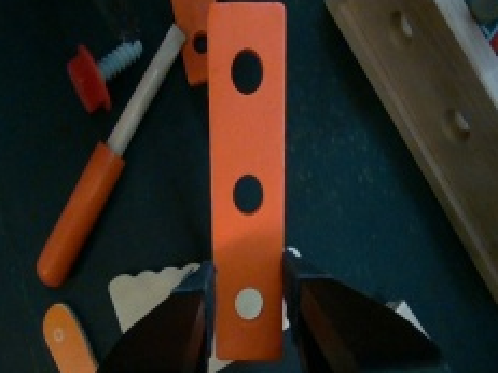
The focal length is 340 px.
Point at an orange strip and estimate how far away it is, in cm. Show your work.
Pixel: (246, 132)
Endpoints: (212, 181), (283, 181)
Size in pixels = 283 - 212 = 71 px
Real size: about 2.8 cm
Depth = focal length * real size / size in pixels = 340 * 2.8 / 71 = 13.4 cm
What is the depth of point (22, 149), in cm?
22.9
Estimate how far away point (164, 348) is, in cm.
8.2
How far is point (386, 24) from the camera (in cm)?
19.5
